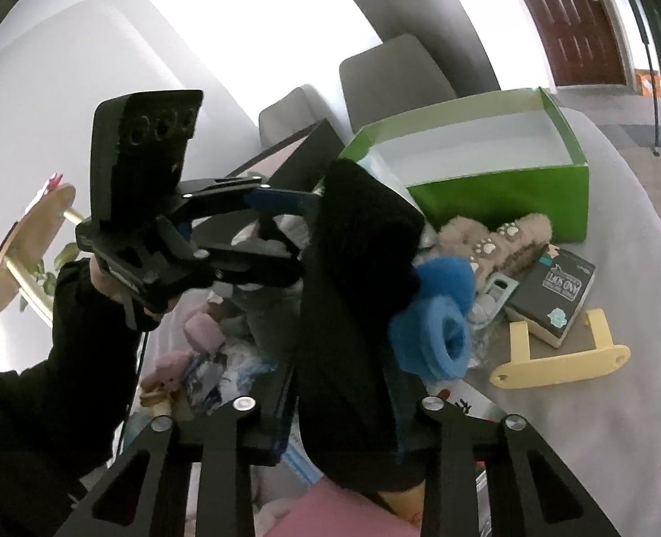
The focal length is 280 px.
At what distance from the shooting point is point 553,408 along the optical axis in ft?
0.373

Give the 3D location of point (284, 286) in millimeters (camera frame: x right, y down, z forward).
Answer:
(-25, 10, 153)

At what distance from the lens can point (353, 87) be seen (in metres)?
1.021

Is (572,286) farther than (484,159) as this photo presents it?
No

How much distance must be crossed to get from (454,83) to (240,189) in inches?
45.68

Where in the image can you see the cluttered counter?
(614, 422)

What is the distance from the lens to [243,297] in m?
0.218

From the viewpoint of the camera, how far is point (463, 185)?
0.204 metres

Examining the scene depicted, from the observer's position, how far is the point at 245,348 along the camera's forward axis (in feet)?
0.921

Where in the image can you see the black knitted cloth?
(352, 312)

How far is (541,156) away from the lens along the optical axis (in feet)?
0.735

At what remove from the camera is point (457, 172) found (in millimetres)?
299

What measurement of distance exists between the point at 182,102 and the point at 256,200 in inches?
4.04

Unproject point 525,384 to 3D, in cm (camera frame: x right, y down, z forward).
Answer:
(11.5, 6.8, 12.7)

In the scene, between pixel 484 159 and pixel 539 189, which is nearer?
pixel 539 189

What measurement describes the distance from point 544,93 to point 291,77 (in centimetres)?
128.8

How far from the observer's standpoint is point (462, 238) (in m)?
0.202

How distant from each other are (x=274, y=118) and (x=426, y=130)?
1.180 metres

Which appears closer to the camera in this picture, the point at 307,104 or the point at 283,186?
the point at 283,186
